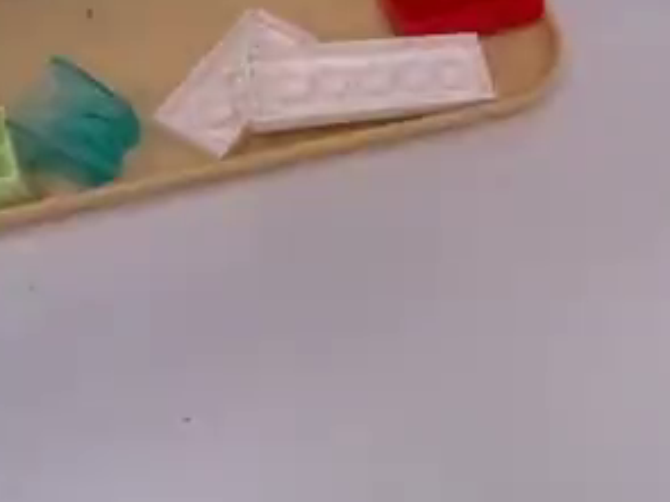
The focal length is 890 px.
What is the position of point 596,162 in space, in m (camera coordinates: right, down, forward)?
(0.108, -0.037, 0.357)

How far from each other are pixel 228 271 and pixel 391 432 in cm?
8.7

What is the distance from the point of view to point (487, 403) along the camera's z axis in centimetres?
31.8

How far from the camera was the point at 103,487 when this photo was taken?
31.4cm

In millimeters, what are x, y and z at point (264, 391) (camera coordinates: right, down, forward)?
(-24, 50, 325)

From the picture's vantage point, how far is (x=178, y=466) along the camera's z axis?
0.315 meters

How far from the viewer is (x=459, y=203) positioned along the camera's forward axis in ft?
1.154

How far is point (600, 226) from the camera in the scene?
1.130ft

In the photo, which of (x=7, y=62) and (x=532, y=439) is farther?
(x=7, y=62)

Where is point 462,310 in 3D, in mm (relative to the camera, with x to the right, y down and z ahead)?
(48, 22, 333)

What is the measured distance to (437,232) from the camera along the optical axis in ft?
1.137

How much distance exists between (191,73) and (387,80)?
77 millimetres

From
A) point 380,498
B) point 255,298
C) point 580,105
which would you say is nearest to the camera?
point 380,498

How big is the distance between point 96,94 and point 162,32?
53mm

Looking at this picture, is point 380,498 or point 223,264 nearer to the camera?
point 380,498

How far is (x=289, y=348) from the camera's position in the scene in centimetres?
33.0

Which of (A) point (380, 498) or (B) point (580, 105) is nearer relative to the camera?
(A) point (380, 498)

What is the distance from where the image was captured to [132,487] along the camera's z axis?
1.029 feet

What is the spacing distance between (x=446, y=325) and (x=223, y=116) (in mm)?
118

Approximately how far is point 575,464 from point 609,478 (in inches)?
0.51

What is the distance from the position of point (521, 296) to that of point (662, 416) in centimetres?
6.8

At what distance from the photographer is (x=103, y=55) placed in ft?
1.258

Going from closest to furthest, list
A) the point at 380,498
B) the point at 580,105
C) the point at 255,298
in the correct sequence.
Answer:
the point at 380,498 < the point at 255,298 < the point at 580,105
